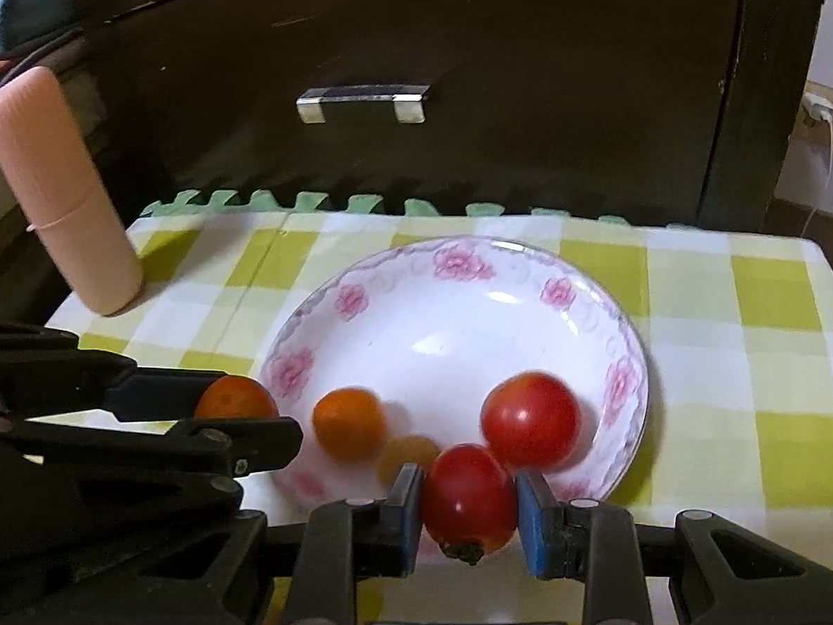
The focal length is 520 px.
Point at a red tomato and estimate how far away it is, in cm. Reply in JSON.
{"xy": [469, 510], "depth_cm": 13.1}
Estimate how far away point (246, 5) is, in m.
0.273
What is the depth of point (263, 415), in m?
0.171
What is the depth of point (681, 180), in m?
0.305
